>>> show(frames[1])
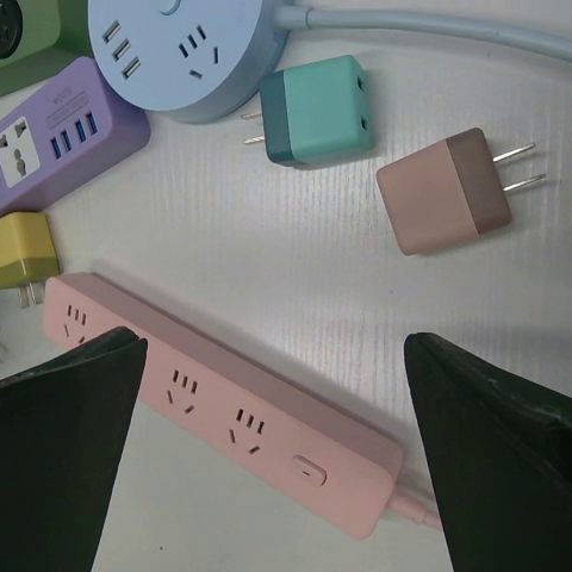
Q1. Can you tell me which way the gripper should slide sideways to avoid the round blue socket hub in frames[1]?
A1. right

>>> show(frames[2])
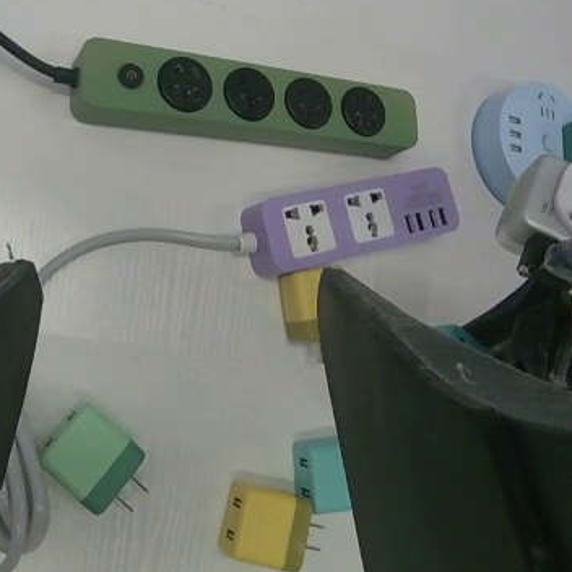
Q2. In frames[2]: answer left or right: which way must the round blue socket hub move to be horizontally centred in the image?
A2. left

